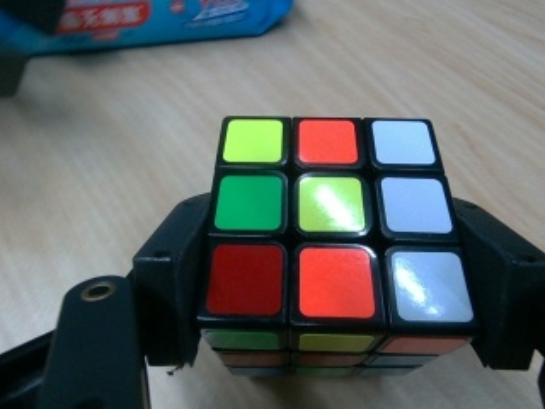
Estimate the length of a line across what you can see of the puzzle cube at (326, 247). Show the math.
Actual size ≈ 5.4 cm
Opposite edges: (206, 247), (460, 247)
Size in pixels = 460 - 206 = 254 px
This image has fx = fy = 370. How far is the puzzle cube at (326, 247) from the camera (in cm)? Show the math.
Distance = focal length · actual size / size in pixels = 370 · 5.4 / 254 = 7.9 cm
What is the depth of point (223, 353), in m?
0.085
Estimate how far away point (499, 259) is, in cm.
6.8
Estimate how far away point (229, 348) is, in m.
0.081
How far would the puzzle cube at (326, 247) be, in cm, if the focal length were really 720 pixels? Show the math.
Distance = focal length · actual size / size in pixels = 720 · 5.4 / 254 = 15.3 cm
